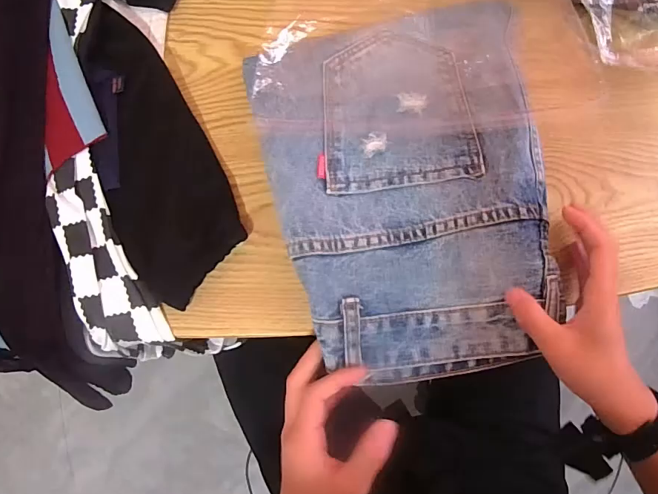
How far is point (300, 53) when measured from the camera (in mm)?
376

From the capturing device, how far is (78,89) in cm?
38.2

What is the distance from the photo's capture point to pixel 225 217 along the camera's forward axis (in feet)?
1.265

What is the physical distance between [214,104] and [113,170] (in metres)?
0.118

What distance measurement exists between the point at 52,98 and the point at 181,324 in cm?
25.5

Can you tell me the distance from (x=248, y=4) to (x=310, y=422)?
0.410m

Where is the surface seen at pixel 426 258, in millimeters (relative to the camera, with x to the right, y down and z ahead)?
(75, 10, 349)

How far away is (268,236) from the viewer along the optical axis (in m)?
0.395

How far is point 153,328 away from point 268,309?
0.111 metres

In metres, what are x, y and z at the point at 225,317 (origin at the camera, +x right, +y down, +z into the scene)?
(-0.092, 0.063, 0.393)

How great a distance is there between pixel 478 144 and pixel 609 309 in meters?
0.172

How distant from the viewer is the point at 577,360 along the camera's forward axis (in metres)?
0.283

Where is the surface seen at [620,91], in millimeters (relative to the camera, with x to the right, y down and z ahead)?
(306, -158, 386)

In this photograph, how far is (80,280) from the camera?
0.375 m

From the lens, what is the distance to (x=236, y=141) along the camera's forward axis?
0.408m

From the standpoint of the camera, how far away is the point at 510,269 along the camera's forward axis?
326mm

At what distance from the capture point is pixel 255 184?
1.321 ft
